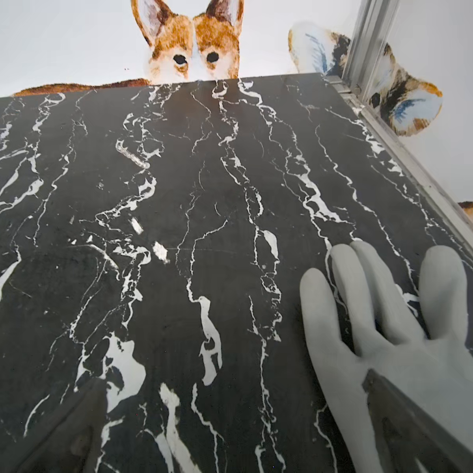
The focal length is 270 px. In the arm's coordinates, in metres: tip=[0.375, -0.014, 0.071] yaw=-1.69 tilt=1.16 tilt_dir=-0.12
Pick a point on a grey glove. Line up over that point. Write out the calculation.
Grey glove: at (423, 349)
Where the gripper would land: (239, 418)
Error right in the image ≈ 0.098 m
Error up in the image ≈ 0.028 m
Image right, in the arm's axes = (cos(yaw), sin(yaw)) = (cos(-1.69), sin(-1.69)) = (-0.119, -0.993)
Image up, in the arm's axes = (-sin(yaw), cos(yaw)) = (0.993, -0.119)
Move = error right × image right + error up × image up = 0.098 × (-0.119, -0.993) + 0.028 × (0.993, -0.119) = (0.016, -0.101) m
New position = tip + move = (0.375, -0.014) + (0.016, -0.101) = (0.391, -0.115) m
Length of the move = √(0.016² + (-0.101)²) = 0.102 m
Already lined up (within 0.02 m)? 0.102 ≥ 0.02, so no
